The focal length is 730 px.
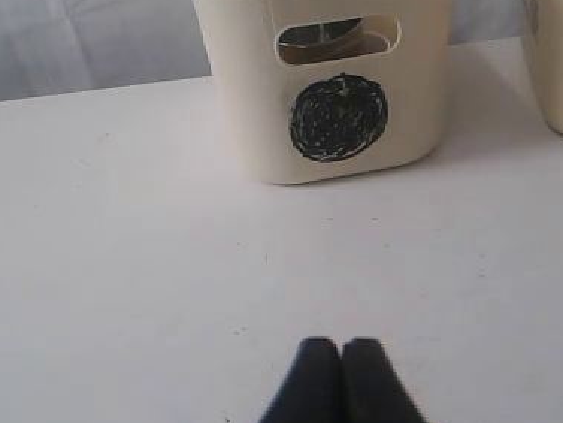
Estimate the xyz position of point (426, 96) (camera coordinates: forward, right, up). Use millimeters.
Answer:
(497, 99, 79)

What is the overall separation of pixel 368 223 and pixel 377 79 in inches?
3.70

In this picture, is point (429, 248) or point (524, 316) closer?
point (524, 316)

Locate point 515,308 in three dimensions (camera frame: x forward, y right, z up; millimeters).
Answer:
(389, 126, -52)

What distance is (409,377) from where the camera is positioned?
0.357m

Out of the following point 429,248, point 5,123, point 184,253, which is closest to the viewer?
point 429,248

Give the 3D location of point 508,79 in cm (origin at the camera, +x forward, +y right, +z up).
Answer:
(63.3, 19.9, 11.6)

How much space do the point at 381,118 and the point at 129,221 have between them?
188 mm

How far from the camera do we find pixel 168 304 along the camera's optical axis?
0.433m

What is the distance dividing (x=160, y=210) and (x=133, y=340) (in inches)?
5.29

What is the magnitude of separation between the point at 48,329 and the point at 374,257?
0.192m

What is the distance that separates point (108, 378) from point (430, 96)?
0.909ft

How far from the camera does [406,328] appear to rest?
1.269ft

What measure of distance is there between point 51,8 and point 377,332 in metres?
0.534

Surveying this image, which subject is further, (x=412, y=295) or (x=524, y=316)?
(x=412, y=295)

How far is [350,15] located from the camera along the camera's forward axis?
444 millimetres

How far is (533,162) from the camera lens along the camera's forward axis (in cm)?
51.3

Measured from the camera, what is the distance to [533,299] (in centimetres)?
39.3

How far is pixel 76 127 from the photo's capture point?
2.154 feet

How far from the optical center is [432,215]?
47.3cm

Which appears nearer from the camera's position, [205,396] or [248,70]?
[205,396]

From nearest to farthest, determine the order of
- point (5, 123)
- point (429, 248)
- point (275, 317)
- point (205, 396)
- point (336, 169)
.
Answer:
1. point (205, 396)
2. point (275, 317)
3. point (429, 248)
4. point (336, 169)
5. point (5, 123)

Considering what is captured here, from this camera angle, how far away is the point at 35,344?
0.418 m
